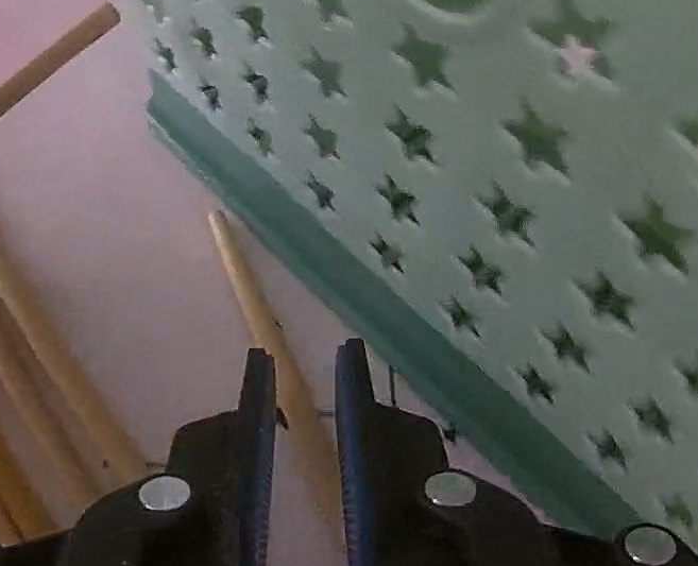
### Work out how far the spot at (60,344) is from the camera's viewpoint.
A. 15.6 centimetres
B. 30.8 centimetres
A.

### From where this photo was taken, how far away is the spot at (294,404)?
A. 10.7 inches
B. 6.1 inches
B.

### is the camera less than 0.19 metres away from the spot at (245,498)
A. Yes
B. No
A.

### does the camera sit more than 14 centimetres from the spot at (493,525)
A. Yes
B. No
B.

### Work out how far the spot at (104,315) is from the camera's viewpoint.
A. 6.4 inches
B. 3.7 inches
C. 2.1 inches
A.

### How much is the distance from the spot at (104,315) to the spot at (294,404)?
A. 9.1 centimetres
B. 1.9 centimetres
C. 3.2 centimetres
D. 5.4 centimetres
D.

